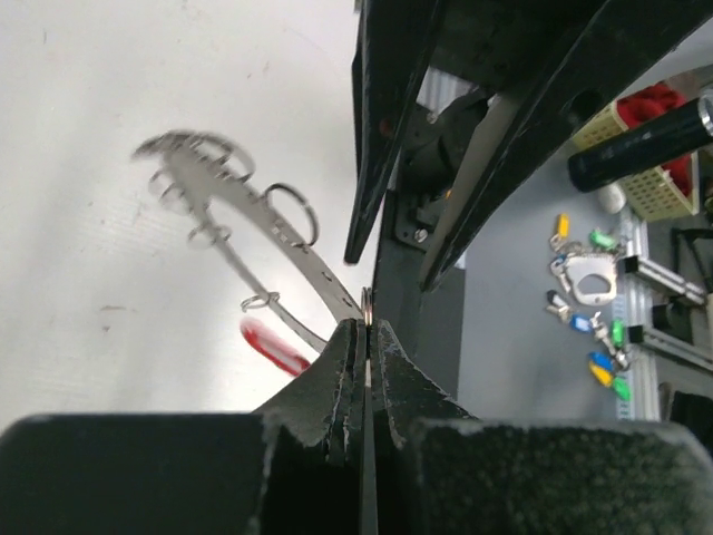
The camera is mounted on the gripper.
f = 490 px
- Depth to the surface at (75, 144), please.
- In camera coordinates, the surface at (75, 144) has a depth of 0.397 m.
- Depth to the surface at (6, 94), please.
- In camera coordinates, the surface at (6, 94) has a depth of 0.379 m.
- Depth to the surface at (54, 142), please.
- In camera coordinates, the surface at (54, 142) has a depth of 0.388 m.
- Depth to the surface at (607, 195), please.
- In camera coordinates, the surface at (607, 195) has a depth of 0.818 m.
- Depth to the surface at (107, 135), please.
- In camera coordinates, the surface at (107, 135) has a depth of 0.412 m.
